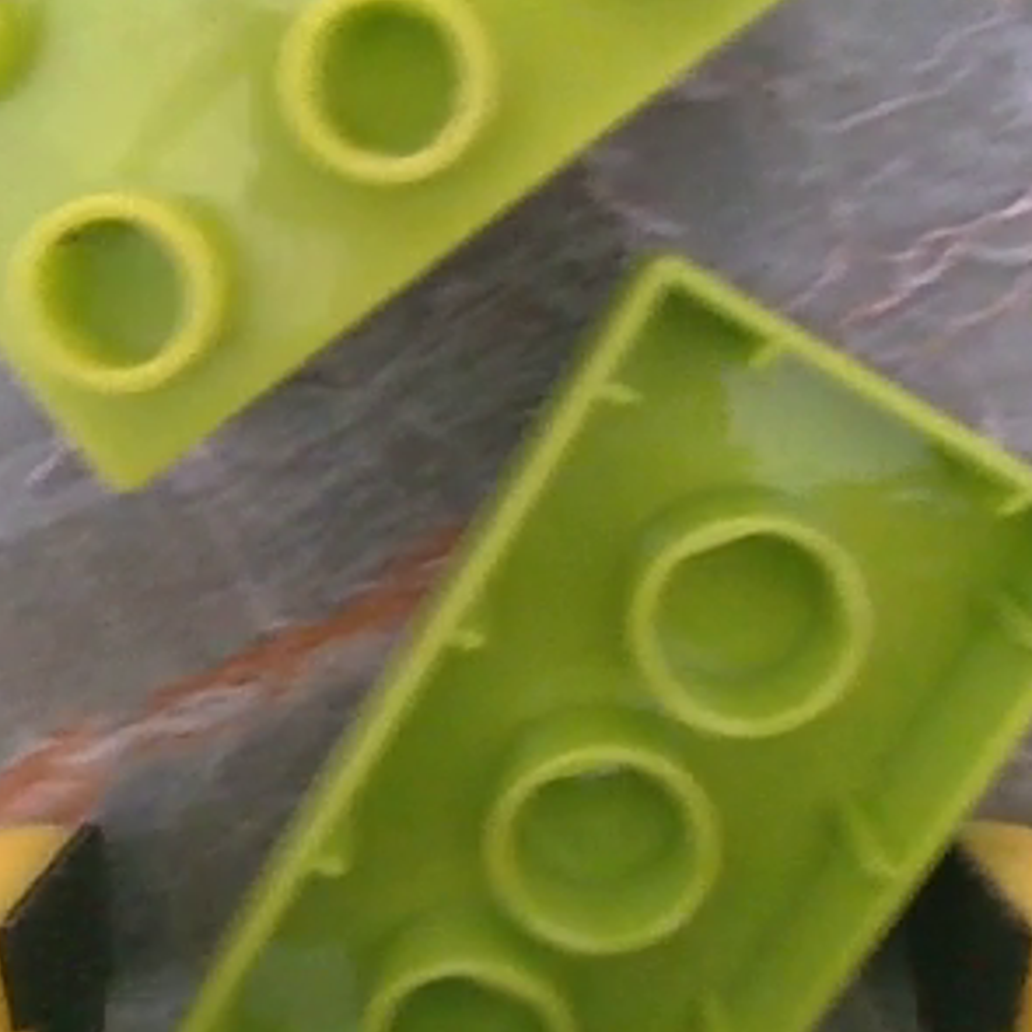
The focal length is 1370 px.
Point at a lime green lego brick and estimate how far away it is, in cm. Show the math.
Location: (757, 617)
Edge pixels: (382, 690), (844, 980)
Apparent size = √((844 − 382)² + (980 − 690)²) = 545 px
Real size ≈ 3.3 cm
Distance = focal length × real size / apparent size = 1370 × 3.3 / 545 = 8.3 cm
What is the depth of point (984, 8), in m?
0.082
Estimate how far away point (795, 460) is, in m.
0.083
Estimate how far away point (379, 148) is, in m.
0.066
